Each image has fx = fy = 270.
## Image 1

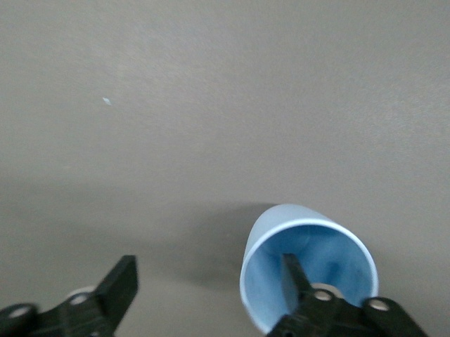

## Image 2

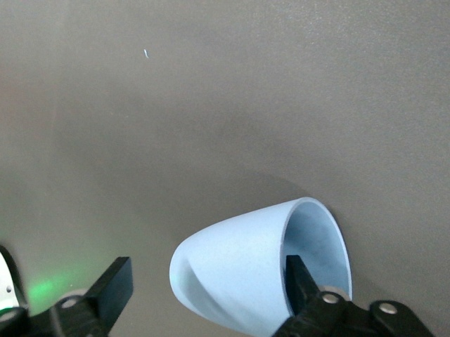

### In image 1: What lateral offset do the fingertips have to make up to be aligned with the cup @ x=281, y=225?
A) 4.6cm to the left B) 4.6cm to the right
B

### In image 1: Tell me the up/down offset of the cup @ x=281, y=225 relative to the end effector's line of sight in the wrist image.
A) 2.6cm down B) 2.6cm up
B

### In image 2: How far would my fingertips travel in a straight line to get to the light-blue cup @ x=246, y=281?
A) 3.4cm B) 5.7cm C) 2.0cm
A

